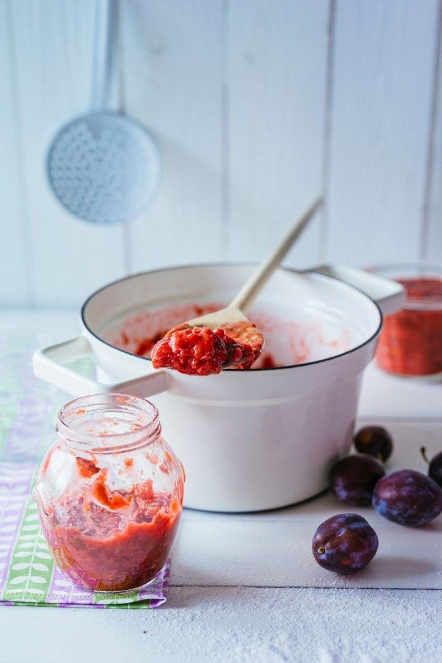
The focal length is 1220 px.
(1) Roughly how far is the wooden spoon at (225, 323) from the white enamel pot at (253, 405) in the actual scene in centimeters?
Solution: roughly 8.1cm
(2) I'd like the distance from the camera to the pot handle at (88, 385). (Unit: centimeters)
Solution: roughly 78.7cm
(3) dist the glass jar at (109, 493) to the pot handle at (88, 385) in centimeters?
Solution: roughly 7.6cm
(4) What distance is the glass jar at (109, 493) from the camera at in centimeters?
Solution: roughly 75.3cm
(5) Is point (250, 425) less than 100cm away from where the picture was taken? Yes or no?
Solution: yes
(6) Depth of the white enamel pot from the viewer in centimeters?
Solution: roughly 80.8cm
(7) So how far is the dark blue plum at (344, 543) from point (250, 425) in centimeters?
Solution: roughly 10.1cm
